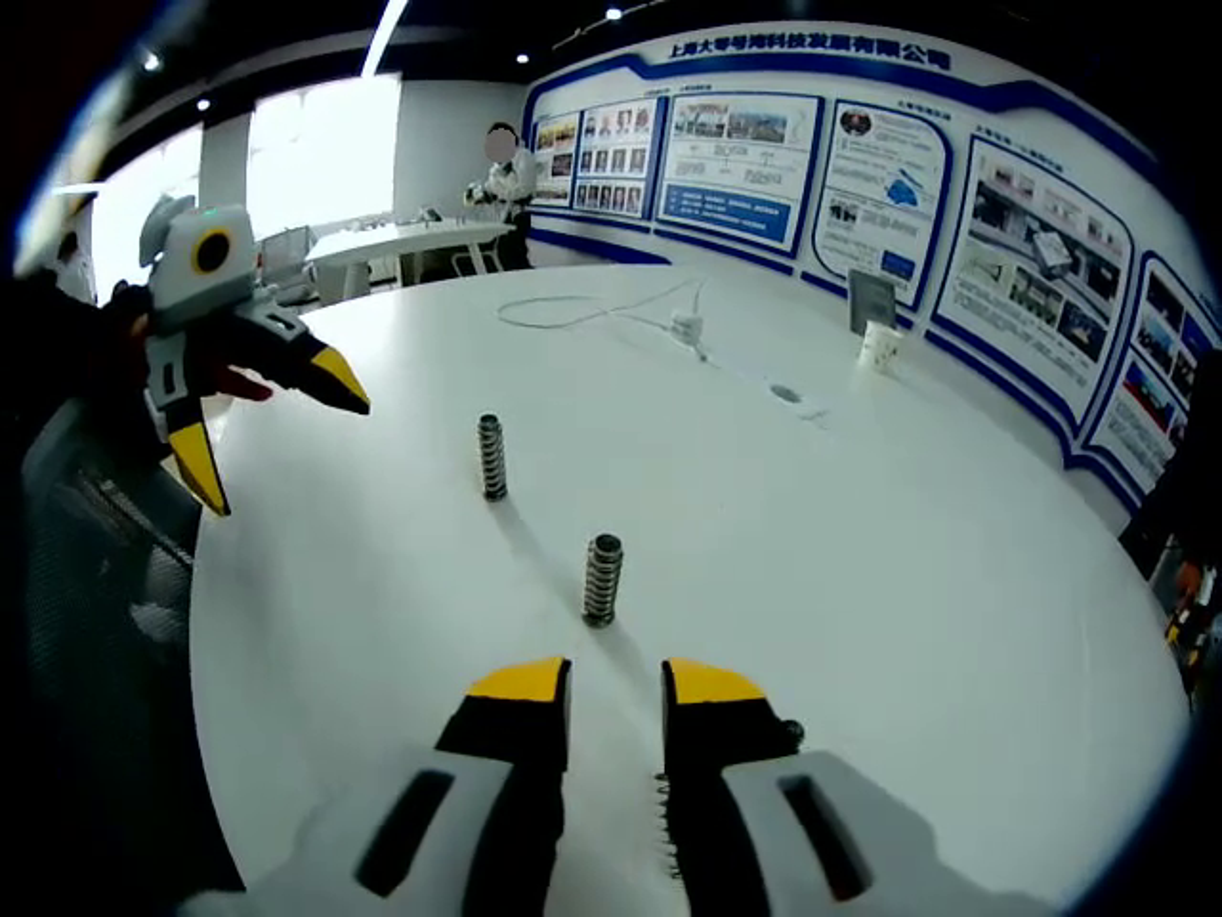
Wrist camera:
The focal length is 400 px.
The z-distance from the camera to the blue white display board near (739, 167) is 1834 millimeters.
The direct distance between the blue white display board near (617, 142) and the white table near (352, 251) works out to 2260 millimeters.
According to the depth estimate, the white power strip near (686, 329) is 503 millimeters from the camera.
